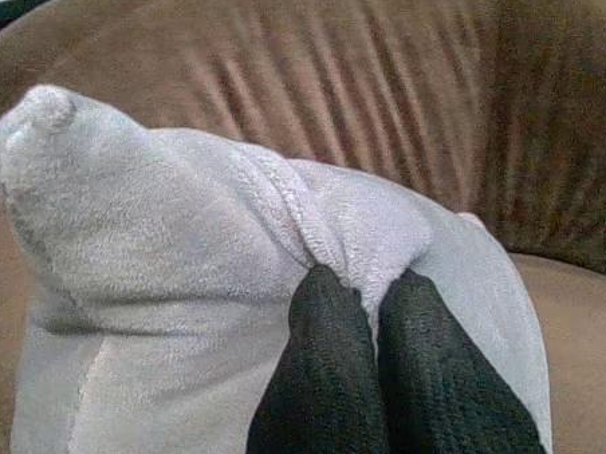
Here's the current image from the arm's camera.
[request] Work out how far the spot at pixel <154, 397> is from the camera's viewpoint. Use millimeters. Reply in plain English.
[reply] 105 millimeters.
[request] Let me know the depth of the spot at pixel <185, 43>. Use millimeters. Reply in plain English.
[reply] 495 millimeters from the camera.
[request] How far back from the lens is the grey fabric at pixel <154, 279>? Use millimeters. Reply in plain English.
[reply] Depth: 99 millimeters.
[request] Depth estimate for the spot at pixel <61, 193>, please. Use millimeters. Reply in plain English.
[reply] Somewhere near 84 millimeters.
